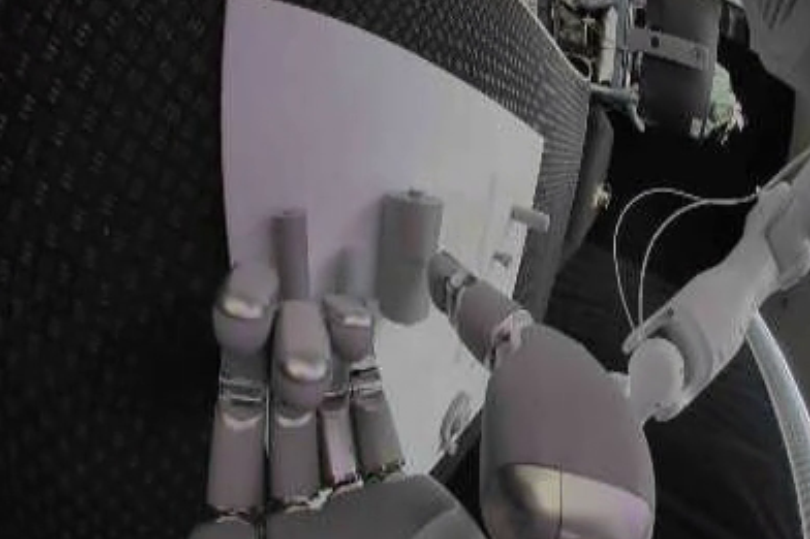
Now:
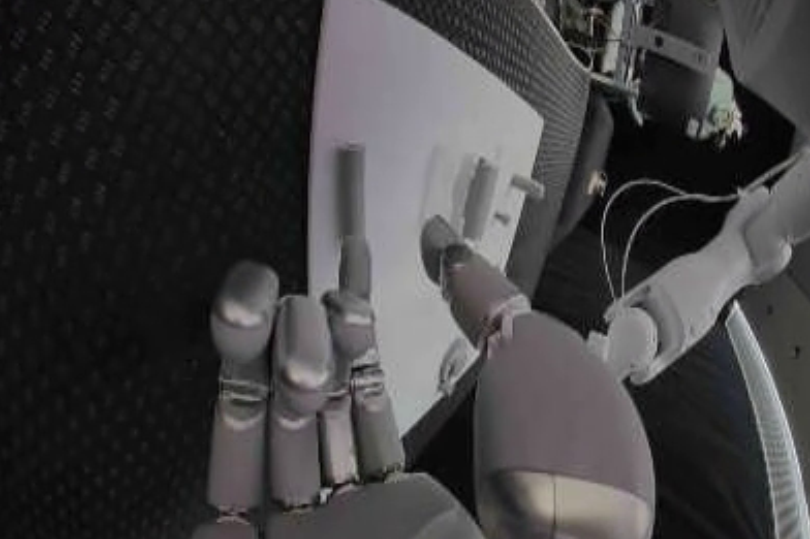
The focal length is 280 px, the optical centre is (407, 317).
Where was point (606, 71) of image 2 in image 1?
[602, 80]
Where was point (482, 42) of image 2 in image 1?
[472, 59]
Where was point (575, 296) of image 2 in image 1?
[585, 313]
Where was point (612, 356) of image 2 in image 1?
[634, 393]
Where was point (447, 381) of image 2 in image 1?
[448, 439]
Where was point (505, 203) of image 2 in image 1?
[505, 240]
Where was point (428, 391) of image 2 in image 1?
[430, 451]
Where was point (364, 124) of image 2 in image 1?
[314, 178]
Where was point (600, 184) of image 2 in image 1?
[604, 197]
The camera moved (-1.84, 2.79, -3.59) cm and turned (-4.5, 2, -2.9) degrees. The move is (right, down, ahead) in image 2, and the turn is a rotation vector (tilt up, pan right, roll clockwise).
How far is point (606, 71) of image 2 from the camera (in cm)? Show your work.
In image 1: (602, 80)
Lens distortion: too large to triangulate
Estimated depth ≈ 119.7 cm
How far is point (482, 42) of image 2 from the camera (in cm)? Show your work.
In image 1: (472, 59)
Lens distortion: too large to triangulate
Estimated depth ≈ 19.3 cm
